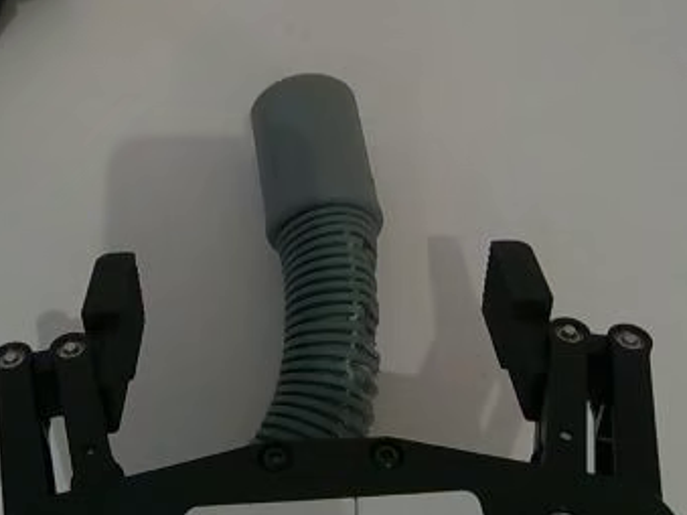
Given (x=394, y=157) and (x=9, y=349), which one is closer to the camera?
(x=9, y=349)

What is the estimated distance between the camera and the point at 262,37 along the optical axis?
0.224m

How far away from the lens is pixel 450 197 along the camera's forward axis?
0.208m

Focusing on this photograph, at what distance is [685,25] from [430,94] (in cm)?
8.1

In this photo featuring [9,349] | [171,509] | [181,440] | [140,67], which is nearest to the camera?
[171,509]

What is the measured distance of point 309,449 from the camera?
119 mm

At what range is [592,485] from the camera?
0.382 ft

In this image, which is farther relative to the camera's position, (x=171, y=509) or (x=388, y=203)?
(x=388, y=203)

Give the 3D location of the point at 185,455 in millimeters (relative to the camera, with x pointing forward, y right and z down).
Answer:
(179, -35, 44)

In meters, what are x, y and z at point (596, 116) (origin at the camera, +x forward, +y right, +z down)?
(0.221, 0.069, -0.039)

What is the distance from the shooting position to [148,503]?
0.364 feet

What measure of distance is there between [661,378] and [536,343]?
0.051 meters

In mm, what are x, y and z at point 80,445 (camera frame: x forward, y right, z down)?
(130, -43, 30)

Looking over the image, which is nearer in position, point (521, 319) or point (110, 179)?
point (521, 319)

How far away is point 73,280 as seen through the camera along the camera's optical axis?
0.193 metres

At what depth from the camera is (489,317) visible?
0.582ft

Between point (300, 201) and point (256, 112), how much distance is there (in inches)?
1.13

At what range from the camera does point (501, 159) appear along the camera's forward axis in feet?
0.701

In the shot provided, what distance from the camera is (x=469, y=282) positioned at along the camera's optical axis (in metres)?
0.199

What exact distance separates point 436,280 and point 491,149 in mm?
42

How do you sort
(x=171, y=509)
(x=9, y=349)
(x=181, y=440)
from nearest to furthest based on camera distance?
1. (x=171, y=509)
2. (x=9, y=349)
3. (x=181, y=440)

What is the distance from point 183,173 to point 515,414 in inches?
3.96

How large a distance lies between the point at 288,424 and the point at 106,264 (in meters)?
0.052
